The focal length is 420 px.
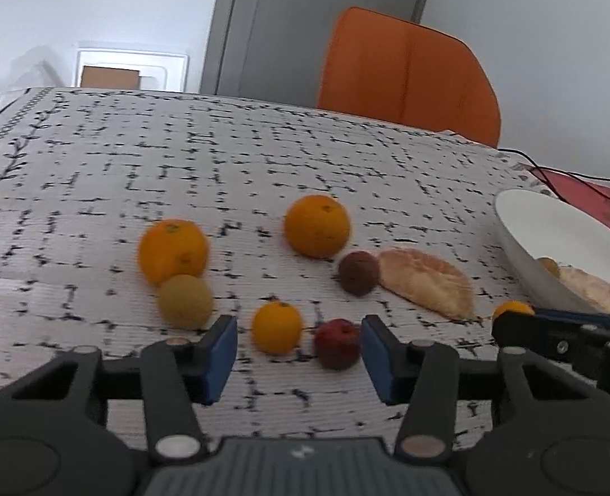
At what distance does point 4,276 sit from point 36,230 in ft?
0.138

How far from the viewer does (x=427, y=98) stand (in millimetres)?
852

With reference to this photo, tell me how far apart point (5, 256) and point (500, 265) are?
1.152 ft

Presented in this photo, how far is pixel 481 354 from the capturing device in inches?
8.94

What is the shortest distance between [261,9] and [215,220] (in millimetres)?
1507

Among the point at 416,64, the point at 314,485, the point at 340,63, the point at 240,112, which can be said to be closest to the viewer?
the point at 314,485

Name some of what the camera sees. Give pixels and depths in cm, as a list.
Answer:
- yellowish round fruit (185,300): 18.5 cm
- patterned cloth (81,186): 26.0 cm
- orange chair (406,74): 82.5 cm
- dark red fruit (357,273): 24.0 cm
- small orange fruit (277,327): 18.8 cm

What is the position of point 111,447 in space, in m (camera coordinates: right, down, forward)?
(-0.031, 0.032, 0.056)

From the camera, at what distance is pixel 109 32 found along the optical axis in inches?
53.34

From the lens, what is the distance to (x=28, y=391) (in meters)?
0.071

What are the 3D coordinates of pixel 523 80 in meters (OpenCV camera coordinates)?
(0.686, -0.516, 1.104)

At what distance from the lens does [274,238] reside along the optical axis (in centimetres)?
27.3

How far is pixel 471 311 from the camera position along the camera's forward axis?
25.2 cm

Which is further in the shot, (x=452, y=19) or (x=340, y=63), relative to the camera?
(x=452, y=19)

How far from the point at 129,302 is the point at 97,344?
32 mm

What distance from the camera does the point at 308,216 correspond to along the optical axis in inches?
9.91

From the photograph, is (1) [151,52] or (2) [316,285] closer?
(2) [316,285]

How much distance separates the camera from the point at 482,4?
1236 millimetres
